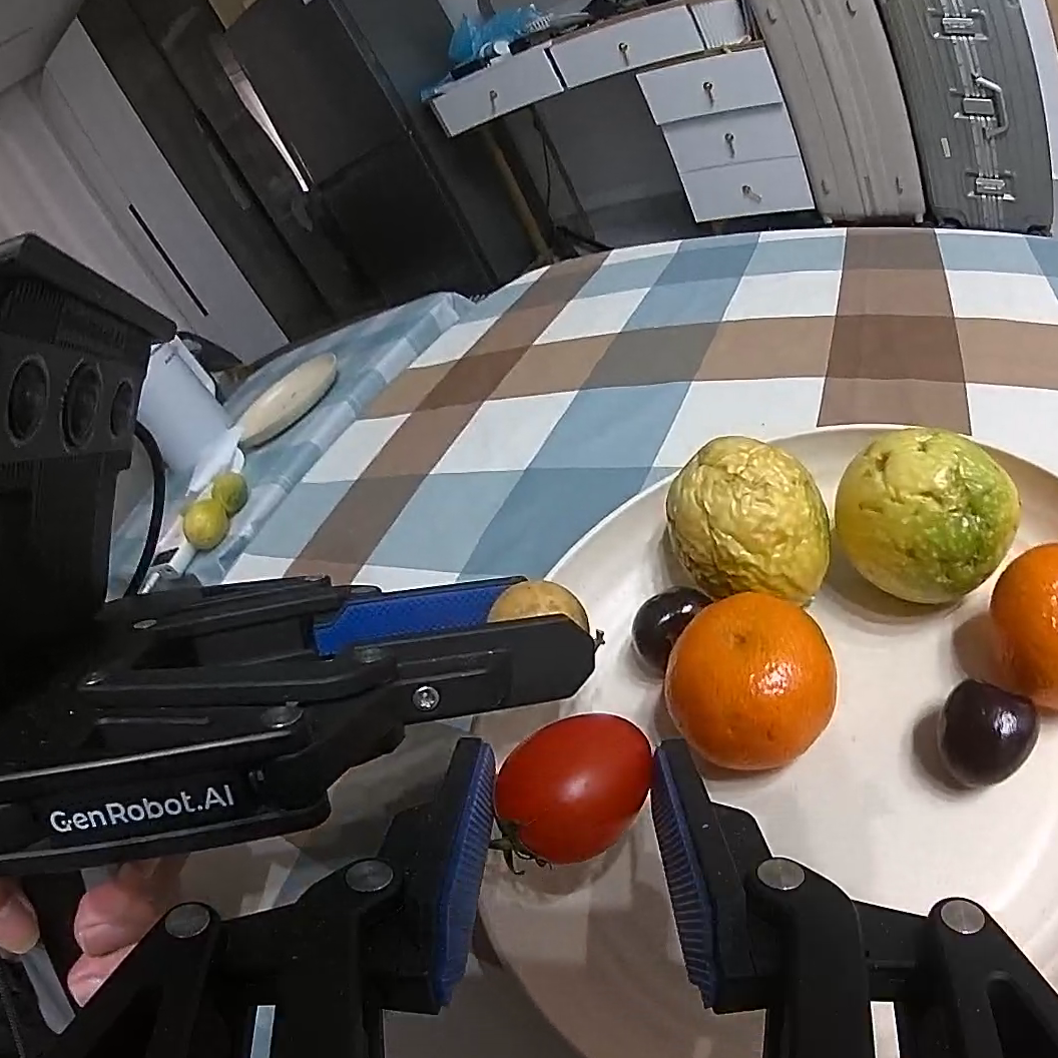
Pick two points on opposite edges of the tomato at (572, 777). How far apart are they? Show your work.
Actual size: about 3.1 cm
Opposite edges: (572, 715), (572, 865)
Apparent size = 865 - 715 = 150 px
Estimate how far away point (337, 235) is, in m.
1.995
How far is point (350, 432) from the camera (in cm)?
41.4
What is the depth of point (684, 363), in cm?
29.8
